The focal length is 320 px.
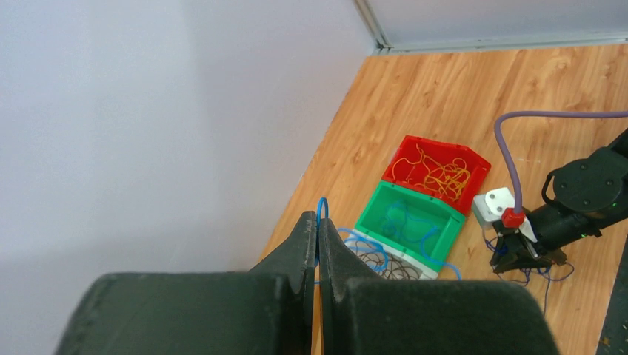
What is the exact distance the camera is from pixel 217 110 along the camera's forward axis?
28.09 inches

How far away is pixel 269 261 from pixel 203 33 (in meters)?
0.692

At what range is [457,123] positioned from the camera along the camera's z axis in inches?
29.61

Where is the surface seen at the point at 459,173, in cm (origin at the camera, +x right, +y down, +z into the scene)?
(29.4, -1.6, 67.0)

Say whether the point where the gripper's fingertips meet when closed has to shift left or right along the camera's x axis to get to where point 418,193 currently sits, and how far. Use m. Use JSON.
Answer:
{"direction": "right", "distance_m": 0.197}

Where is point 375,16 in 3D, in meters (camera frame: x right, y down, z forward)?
(0.173, -0.506, 0.979)

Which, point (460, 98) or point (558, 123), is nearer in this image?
point (558, 123)

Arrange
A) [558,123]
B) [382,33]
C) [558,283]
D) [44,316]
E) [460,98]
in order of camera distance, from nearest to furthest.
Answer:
[558,283]
[44,316]
[558,123]
[460,98]
[382,33]

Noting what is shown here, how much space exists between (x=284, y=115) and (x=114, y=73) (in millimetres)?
399

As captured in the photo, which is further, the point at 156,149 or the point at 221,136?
the point at 221,136

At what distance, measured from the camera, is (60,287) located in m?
0.568

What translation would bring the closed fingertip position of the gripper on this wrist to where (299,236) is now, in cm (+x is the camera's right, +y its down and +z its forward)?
(-0.6, 0.0, -4.0)

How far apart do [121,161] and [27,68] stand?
19.2 centimetres

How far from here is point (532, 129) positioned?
65.1 centimetres

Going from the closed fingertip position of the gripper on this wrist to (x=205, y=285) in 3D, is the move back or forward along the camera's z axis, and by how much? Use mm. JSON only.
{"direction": "back", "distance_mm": 116}

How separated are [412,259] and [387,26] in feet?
2.466

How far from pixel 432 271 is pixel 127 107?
2.102ft

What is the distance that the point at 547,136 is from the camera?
0.628 meters

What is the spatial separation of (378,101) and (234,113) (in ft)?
1.358

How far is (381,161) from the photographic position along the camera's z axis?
818mm

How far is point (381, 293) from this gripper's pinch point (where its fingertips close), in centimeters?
11.6

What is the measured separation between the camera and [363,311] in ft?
0.107

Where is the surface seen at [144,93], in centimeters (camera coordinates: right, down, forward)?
(-33.1, -16.5, 60.1)

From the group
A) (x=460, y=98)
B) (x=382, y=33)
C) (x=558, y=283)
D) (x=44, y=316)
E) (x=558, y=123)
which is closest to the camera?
(x=558, y=283)

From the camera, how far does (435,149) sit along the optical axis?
687mm

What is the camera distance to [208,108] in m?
0.697
